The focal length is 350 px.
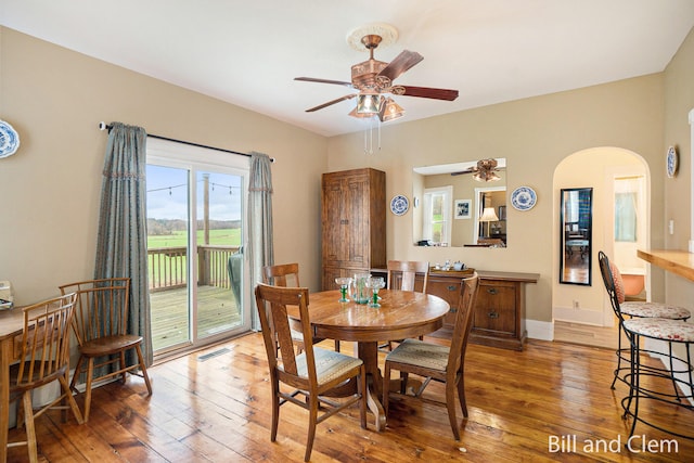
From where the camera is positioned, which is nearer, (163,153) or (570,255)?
(163,153)

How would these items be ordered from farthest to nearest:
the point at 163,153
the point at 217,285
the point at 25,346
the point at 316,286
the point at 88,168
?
the point at 316,286
the point at 217,285
the point at 163,153
the point at 88,168
the point at 25,346

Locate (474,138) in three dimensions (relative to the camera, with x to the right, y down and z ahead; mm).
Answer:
(1631, -1194, 4492)

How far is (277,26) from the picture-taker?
8.66 ft

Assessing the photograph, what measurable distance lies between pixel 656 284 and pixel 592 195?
157cm

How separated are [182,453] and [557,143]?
4.53 m

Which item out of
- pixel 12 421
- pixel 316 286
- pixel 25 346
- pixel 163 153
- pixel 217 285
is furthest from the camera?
pixel 316 286

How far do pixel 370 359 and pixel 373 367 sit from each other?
0.06 m

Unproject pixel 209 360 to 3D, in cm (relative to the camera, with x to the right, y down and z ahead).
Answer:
(-140, 131, 357)

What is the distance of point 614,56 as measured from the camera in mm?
3174

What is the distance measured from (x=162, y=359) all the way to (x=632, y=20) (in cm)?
499

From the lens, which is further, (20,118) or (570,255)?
(570,255)

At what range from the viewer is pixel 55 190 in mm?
2834

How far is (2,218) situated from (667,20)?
16.8 ft

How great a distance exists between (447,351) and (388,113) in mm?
1937

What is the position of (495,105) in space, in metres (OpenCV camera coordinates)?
(1.83, -1.56, 4.34)

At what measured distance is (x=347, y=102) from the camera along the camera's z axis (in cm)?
423

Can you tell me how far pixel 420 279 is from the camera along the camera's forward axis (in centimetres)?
438

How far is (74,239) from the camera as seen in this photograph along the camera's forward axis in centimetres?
294

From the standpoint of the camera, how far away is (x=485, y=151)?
175 inches

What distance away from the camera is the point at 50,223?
9.21ft

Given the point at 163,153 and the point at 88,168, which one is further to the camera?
the point at 163,153

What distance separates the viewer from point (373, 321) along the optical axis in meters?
2.16
